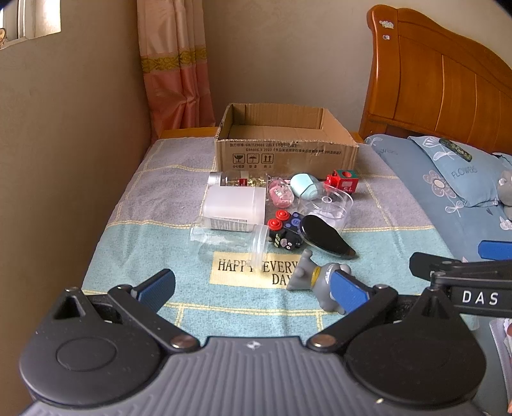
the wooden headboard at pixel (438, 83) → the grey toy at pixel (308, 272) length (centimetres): 109.1
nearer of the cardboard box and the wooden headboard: cardboard box
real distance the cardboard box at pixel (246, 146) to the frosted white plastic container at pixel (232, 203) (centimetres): 11.4
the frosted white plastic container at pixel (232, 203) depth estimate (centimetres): 31.1
